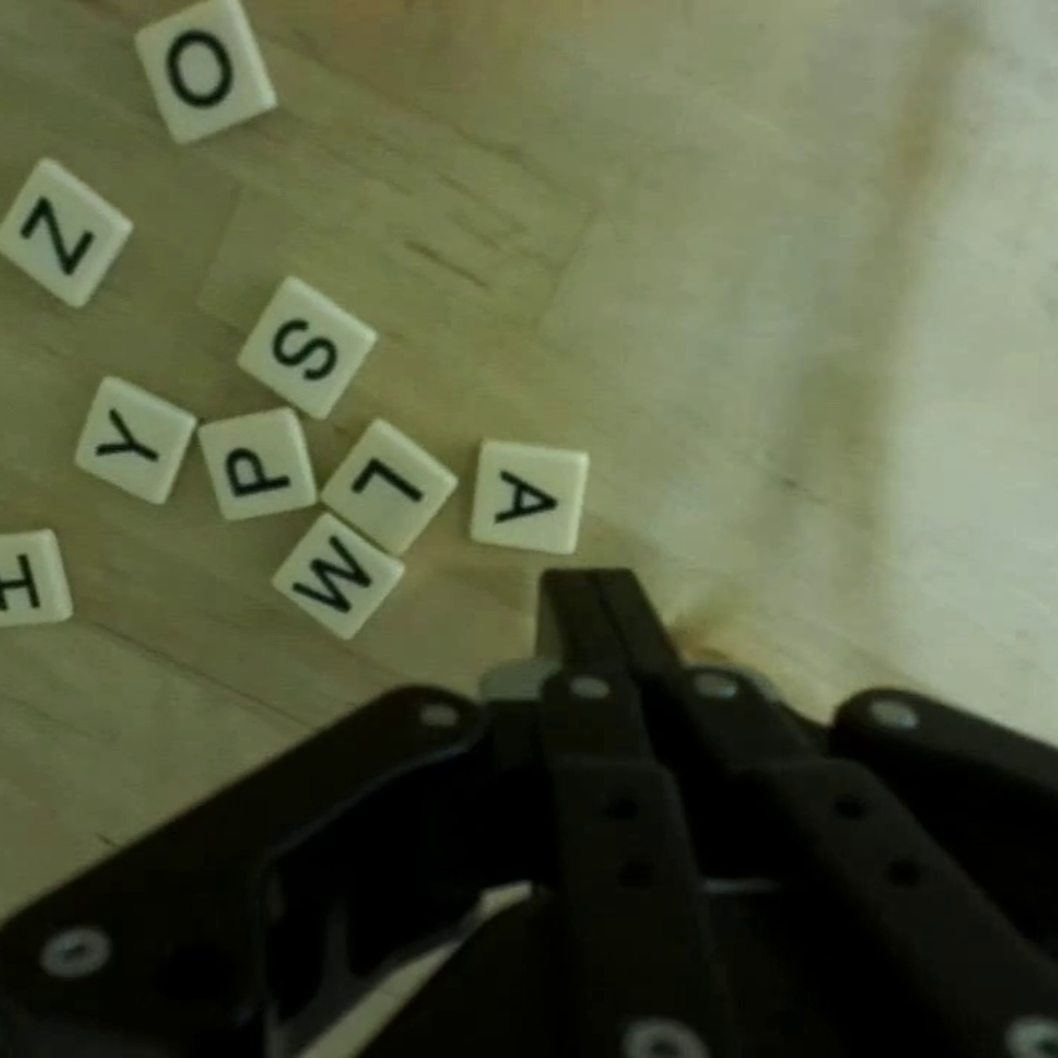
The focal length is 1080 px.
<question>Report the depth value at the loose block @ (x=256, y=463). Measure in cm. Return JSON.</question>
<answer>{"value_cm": 19.7}</answer>
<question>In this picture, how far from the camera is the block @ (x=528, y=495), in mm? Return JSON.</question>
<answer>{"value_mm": 191}</answer>
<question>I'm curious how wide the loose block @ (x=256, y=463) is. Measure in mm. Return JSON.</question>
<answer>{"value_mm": 19}</answer>
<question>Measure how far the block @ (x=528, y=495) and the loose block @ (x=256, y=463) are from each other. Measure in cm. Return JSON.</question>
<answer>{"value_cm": 5.0}</answer>
